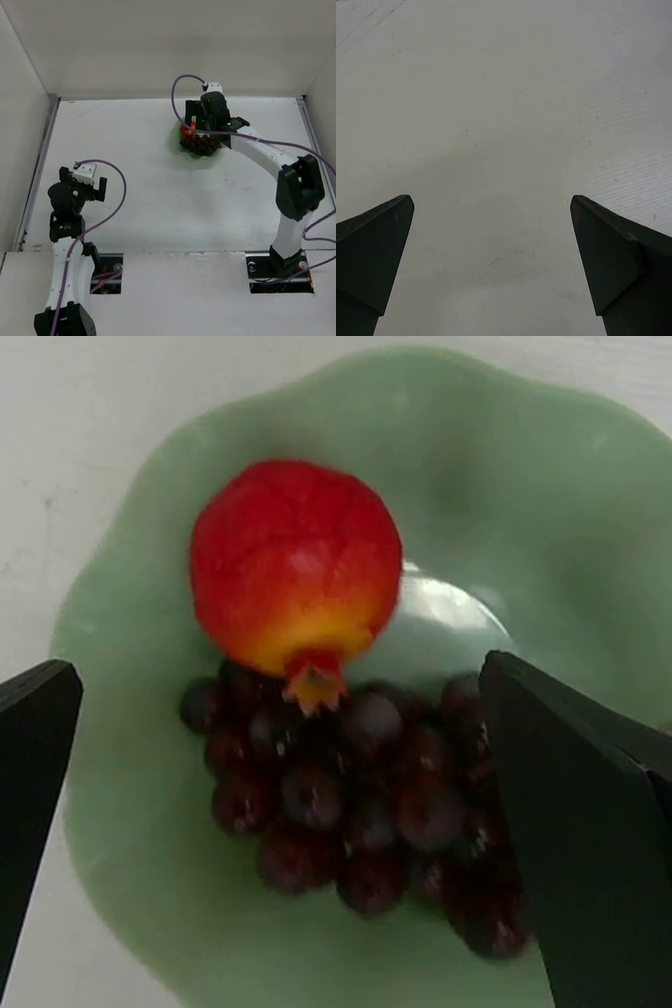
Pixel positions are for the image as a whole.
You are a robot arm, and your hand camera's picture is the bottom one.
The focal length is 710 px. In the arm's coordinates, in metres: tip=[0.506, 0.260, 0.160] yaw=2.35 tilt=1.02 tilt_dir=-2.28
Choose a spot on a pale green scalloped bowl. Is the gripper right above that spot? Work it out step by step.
Pale green scalloped bowl: pixel (622, 559)
Going straight down, the gripper lands at: (314, 676)
Gap right in the picture ≈ 0.099 m
Gap up in the picture ≈ 0.038 m
Picture right, in the arm's axes = (cos(yaw), sin(yaw)) = (cos(2.35), sin(2.35)) = (-0.703, 0.711)
Picture up, in the arm's axes = (-sin(yaw), cos(yaw)) = (-0.711, -0.703)
Move = gap right × picture right + gap up × picture up = 0.099 × (-0.703, 0.711) + 0.038 × (-0.711, -0.703) = (-0.097, 0.044) m
Goal = tip + move = (0.506, 0.260) + (-0.097, 0.044) = (0.409, 0.304) m
Distance to move = √((-0.097)² + 0.044²) = 0.107 m
Lined up (within 0.02 m)? 0.107 ≥ 0.02, so no
